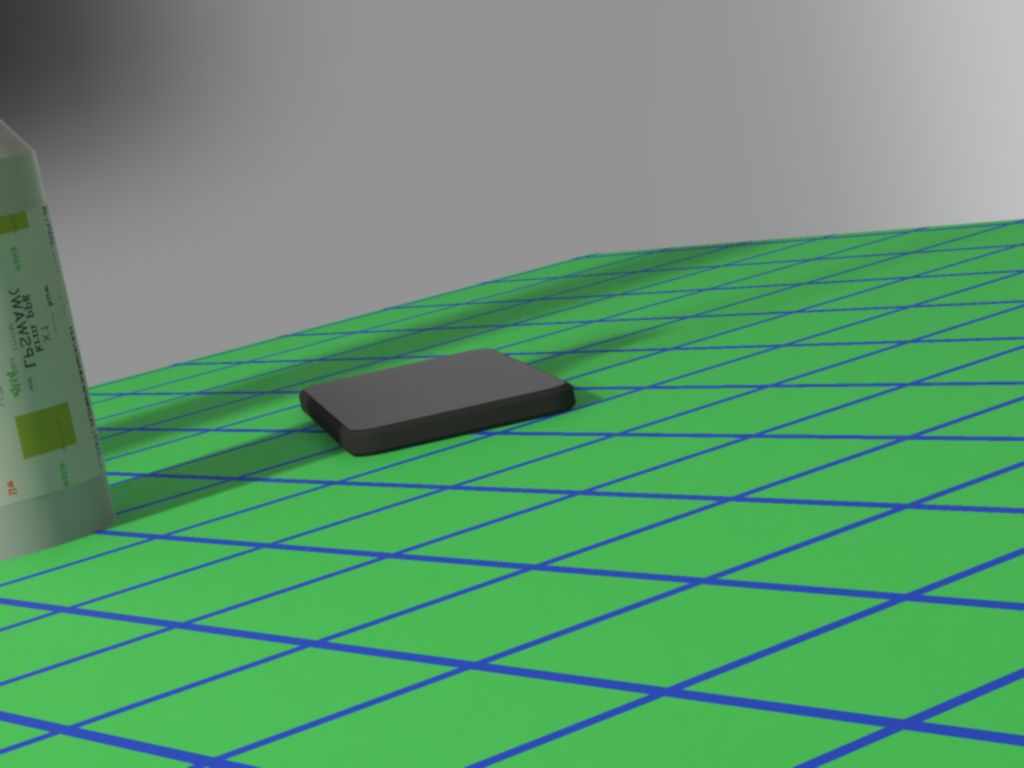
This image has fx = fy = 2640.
Estimate how far from the lens the spot at x=3, y=687 is.
A: 41.7 in B: 6.4 in C: 22.3 in D: 12.0 in
C
Which is farther from the spot the photo was taken from, the phone at x=433, y=401 or the spot at x=707, y=476?
A: the spot at x=707, y=476 B: the phone at x=433, y=401
B
What depth would a depth sensor at the camera report for the spot at x=999, y=408?
A: 12.2 in B: 26.1 in
B
